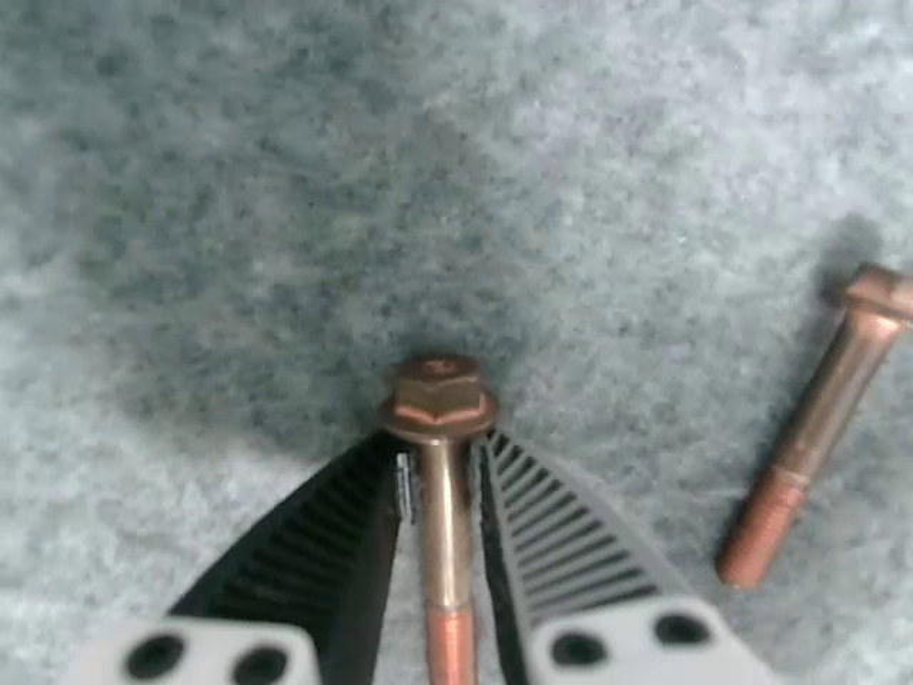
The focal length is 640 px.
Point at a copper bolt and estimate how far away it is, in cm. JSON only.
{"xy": [445, 535], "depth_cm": 11.7}
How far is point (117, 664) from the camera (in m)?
0.068
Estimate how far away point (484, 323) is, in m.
0.125
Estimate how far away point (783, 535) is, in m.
0.147
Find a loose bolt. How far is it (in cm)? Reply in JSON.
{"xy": [813, 430], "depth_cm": 14.1}
